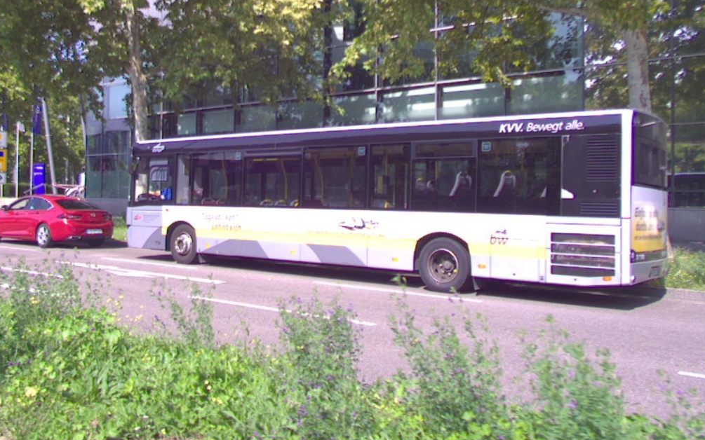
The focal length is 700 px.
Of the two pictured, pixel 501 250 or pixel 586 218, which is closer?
pixel 586 218

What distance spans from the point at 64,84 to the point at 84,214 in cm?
1160

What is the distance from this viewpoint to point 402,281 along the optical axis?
12.7m

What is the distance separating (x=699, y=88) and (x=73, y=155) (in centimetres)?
6539

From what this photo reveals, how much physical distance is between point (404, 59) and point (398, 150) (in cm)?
274

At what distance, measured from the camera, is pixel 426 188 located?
11748mm

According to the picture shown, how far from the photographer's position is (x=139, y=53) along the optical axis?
21554 mm

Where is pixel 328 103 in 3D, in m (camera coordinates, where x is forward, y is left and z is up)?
(23.19, 0.82, 3.78)

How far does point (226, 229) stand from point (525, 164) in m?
5.85

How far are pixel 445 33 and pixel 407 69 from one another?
5.29 ft

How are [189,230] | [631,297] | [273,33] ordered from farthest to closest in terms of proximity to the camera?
1. [273,33]
2. [189,230]
3. [631,297]

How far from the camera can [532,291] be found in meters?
12.0

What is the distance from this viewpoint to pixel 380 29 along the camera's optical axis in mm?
15938

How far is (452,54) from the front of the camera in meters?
18.4

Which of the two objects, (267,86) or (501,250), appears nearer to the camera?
(501,250)

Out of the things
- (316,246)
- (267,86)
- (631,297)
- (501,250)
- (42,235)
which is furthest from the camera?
(267,86)

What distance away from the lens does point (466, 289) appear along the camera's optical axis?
1117cm

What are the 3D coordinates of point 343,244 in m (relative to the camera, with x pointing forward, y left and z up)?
(12.24, 0.19, -0.41)

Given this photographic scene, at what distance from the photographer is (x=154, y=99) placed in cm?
2739

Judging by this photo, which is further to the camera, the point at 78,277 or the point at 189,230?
the point at 189,230

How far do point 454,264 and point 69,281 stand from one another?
6.16 m

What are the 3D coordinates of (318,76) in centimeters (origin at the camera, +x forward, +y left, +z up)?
(2461, 124, 496)

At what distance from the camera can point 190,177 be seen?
14919 millimetres
